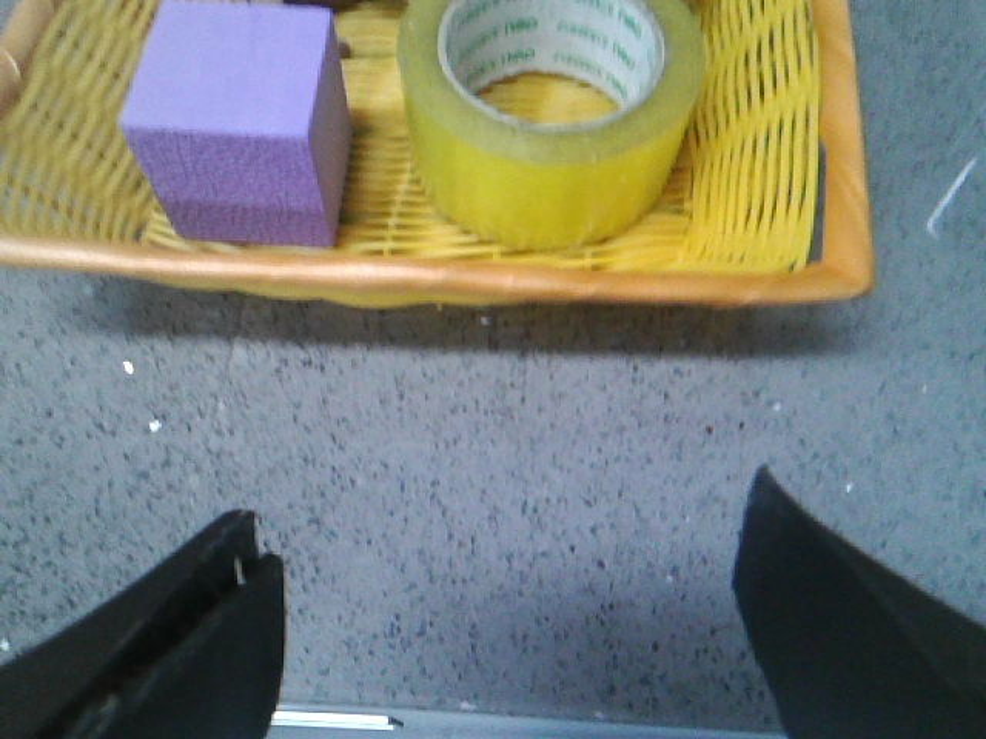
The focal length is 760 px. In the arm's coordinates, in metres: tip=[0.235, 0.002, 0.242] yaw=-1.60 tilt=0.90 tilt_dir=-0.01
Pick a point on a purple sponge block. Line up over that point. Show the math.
Purple sponge block: pixel (234, 122)
Spot straight below the gripper: (523, 681)
Error right in the image ≈ -0.087 m
Error up in the image ≈ 0.161 m
Image right, in the arm's axes = (cos(yaw), sin(yaw)) = (cos(-1.60), sin(-1.60)) = (-0.029, -1.000)
Image up, in the arm's axes = (-sin(yaw), cos(yaw)) = (1.000, -0.029)
Move = error right · image right + error up · image up = -0.087 · (-0.029, -1.000) + 0.161 · (1.000, -0.029) = (0.164, 0.082) m
New position = tip + move = (0.235, 0.002) + (0.164, 0.082) = (0.399, 0.084) m
Distance to move = √(0.164² + 0.082²) = 0.183 m
Lined up already (within 0.02 m)? 0.183 ≥ 0.02, so no
